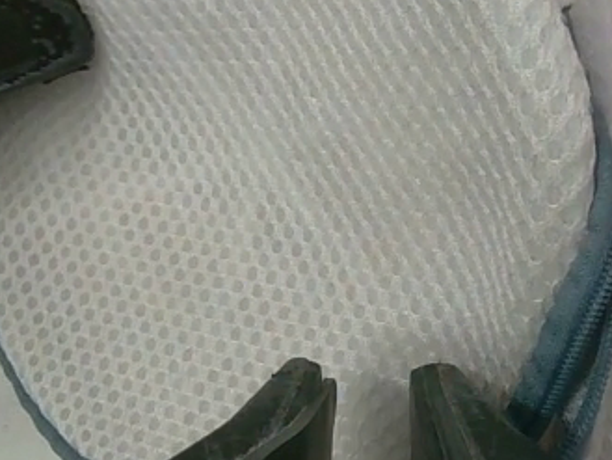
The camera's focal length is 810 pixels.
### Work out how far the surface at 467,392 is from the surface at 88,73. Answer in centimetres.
Approx. 11.9 cm

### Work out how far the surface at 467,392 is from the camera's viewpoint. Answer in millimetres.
Approx. 122 mm

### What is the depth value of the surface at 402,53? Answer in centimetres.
Approx. 14.7 cm

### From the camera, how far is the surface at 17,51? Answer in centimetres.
Approx. 18.2 cm

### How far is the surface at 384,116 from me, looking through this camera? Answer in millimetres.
Approx. 152 mm

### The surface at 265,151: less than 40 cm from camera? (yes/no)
Yes

